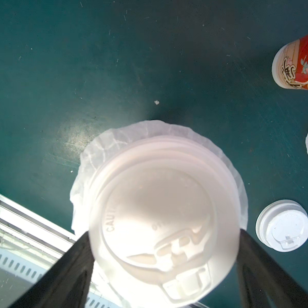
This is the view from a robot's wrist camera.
Give the horizontal offset in the image from the fingertips to the white domed lid located at (154, 207).
Answer: 4 mm left
Give the horizontal offset in the image from the fingertips to the spare white lid located at (283, 225).
Answer: 215 mm right
in my own camera frame should I move up or down so I'm pointing straight at the white domed lid located at (154, 207)
Answer: up
How deep is the spare white lid located at (283, 225) relative to the fingertips, in the gripper's pointing direction?
Answer: approx. 153 mm
